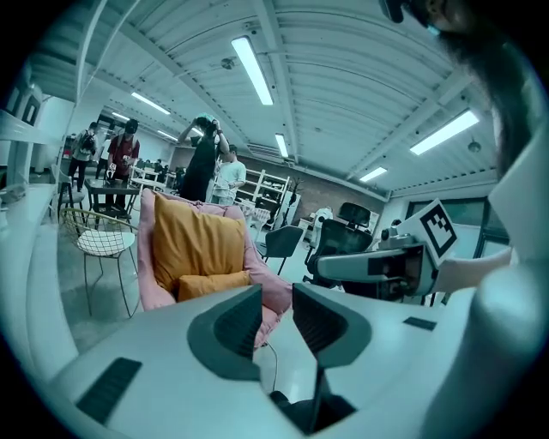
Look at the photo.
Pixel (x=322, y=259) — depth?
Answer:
About 138 mm.
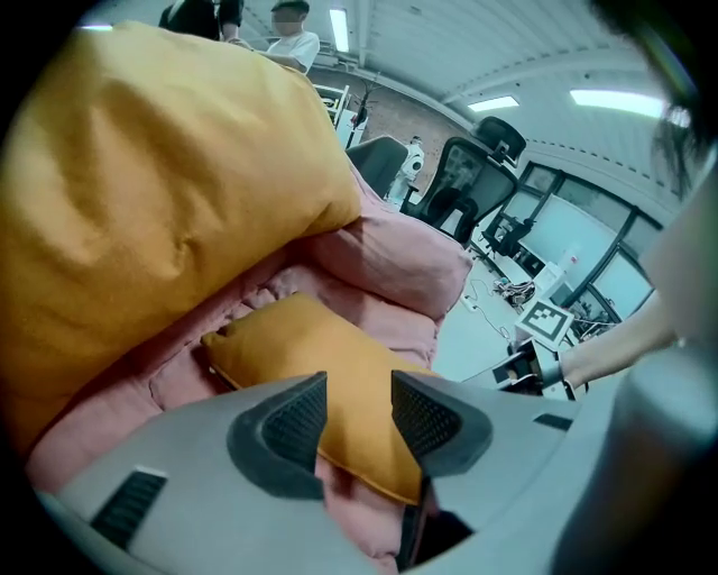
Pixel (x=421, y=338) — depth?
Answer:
About 314 mm.
